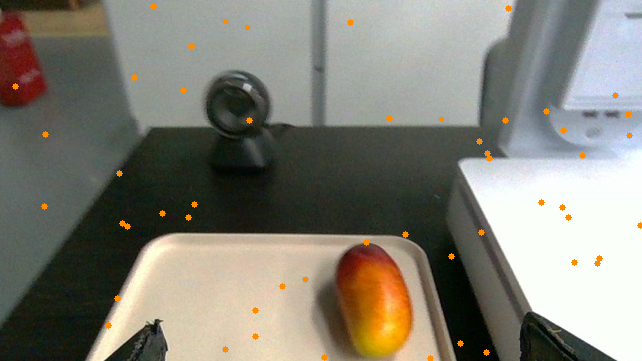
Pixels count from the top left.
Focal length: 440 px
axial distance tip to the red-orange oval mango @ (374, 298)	20.5 cm
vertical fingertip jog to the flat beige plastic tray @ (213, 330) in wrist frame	down 21.5 cm
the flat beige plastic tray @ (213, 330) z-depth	40.3 cm
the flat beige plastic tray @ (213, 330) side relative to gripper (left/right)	left
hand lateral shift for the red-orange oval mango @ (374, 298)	right 5.2 cm
